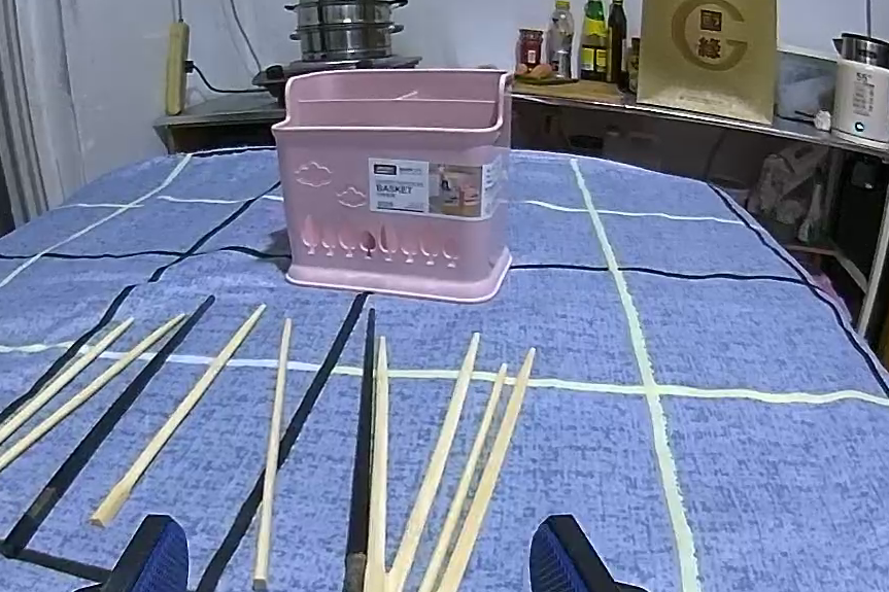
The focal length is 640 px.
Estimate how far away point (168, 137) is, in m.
1.495
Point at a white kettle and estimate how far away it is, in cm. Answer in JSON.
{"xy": [864, 81], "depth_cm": 87.9}
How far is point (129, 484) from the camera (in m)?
0.260
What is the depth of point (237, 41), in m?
1.668
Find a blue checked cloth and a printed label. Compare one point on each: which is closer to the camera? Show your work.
Blue checked cloth: at (732, 449), depth ≈ 25.2 cm
Printed label: at (401, 184), depth ≈ 37.6 cm
Compare the depths: 25.2 < 37.6
Closer to the camera: blue checked cloth
